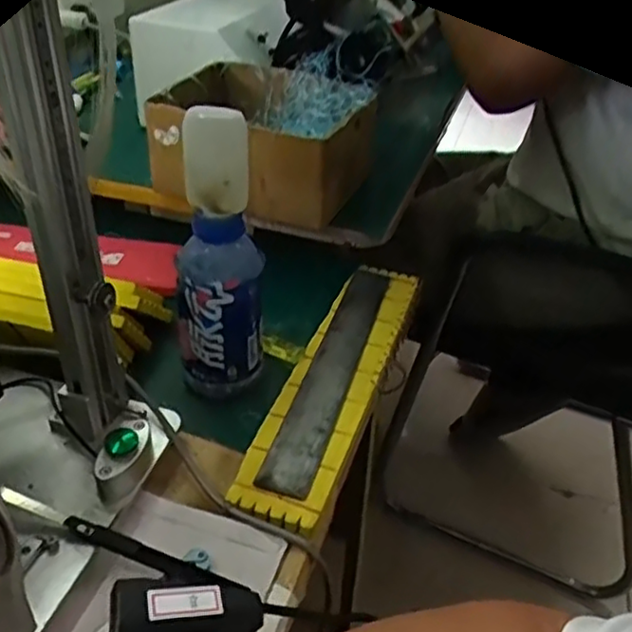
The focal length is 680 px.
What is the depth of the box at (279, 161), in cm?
70.0
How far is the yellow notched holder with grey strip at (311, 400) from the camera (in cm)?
59.9
